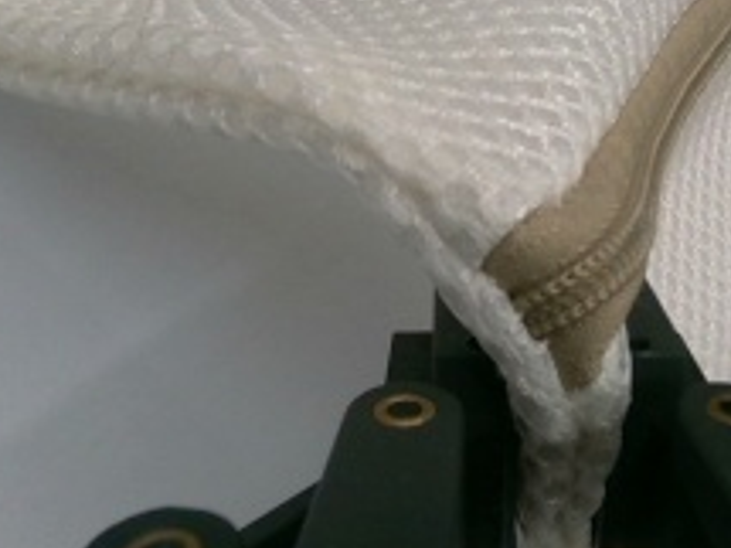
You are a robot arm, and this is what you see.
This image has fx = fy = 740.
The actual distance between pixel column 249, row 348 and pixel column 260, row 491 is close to 2.2 centimetres.
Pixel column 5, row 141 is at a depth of 12.5 centimetres.
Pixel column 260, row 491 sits 10.8 centimetres from the camera.
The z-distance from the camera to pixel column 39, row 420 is 10.6 centimetres.
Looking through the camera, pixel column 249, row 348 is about 11.8 centimetres away.
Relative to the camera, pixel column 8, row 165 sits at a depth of 12.3 centimetres.
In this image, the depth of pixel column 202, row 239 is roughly 12.5 centimetres.
